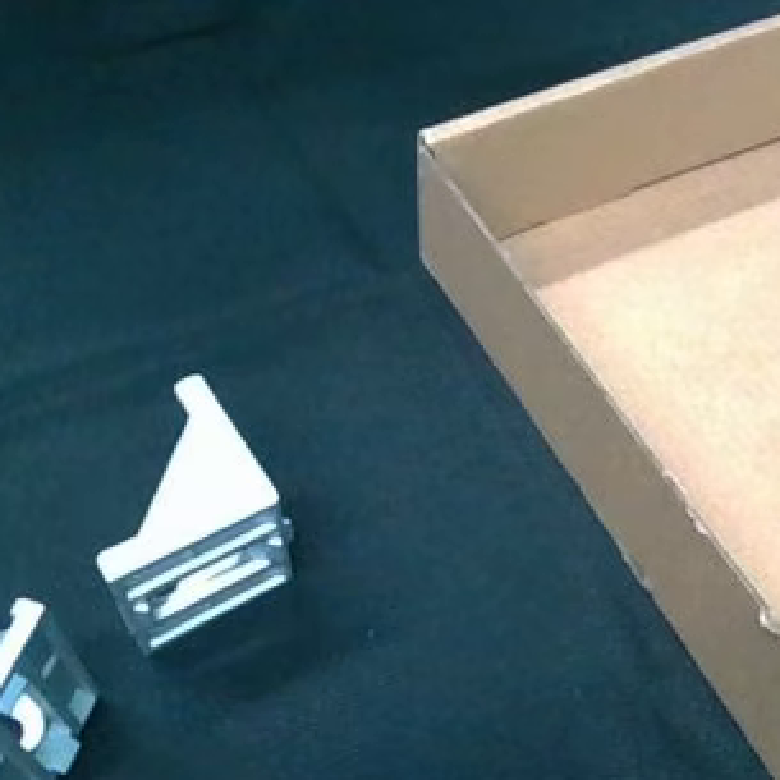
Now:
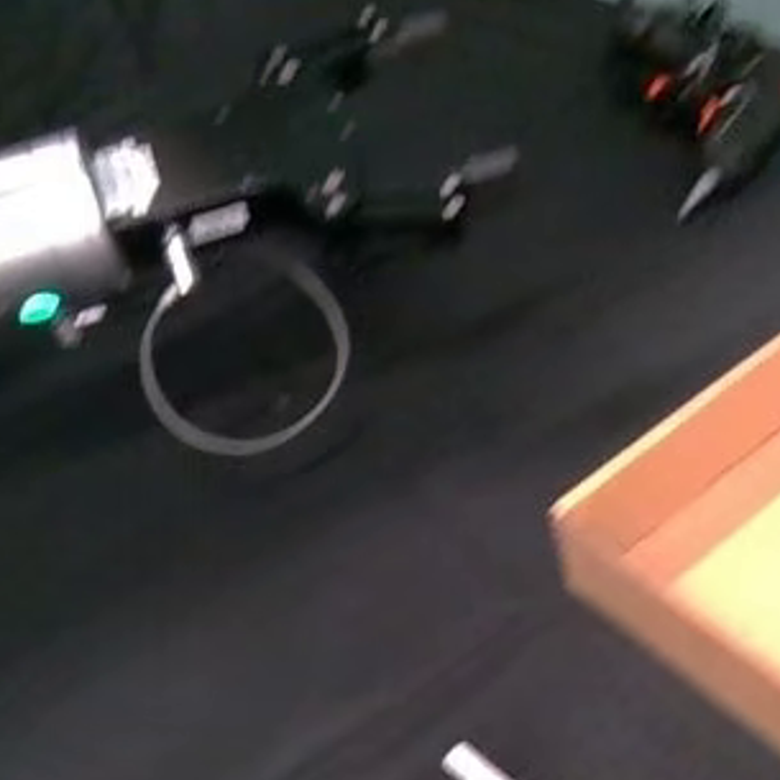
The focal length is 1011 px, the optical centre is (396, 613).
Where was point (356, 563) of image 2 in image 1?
[179, 167]
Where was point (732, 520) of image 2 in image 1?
[636, 240]
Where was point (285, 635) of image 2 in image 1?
[63, 224]
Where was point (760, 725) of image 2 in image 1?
[576, 466]
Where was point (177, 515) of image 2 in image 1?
out of view
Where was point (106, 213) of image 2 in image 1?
out of view
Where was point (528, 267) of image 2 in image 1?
out of view
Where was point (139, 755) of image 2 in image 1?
out of view
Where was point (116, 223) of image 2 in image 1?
out of view
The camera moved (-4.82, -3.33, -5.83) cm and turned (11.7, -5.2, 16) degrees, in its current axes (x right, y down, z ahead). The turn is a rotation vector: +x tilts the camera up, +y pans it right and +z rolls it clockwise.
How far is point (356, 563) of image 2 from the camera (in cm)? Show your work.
In image 1: (179, 167)
Lens distortion: small
Without the rotation = (179, 167) rotated by (-11.7, 5.2, -16) degrees = (204, 457)
Parallax in x = 204 - 356 = -152 px
Pixels from centre = 204 - 396 = -192 px
Depth = (focal length * move right - pixels from centre * move ahead) / parallax = (1011 * (-4.82) - (-192) * (-5.83)) / (-152) = (-4873.02 - 1119.36) / (-152) = -5992.38 / (-152) = 39.4 cm
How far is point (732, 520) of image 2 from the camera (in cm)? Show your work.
In image 1: (636, 240)
Lens distortion: small
Without the rotation = (636, 240) rotated by (-11.7, 5.2, -16) degrees = (636, 392)
Parallax in y = 392 - 520 = -128 px
Pixels from centre = 392 - 613 = -221 px
Depth = (focal length * move down - pixels from centre * move ahead) / parallax = (1011 * (-3.33) - (-221) * (-5.83)) / (-128) = (-3366.63 - 1288.43) / (-128) = -4655.06 / (-128) = 36.4 cm
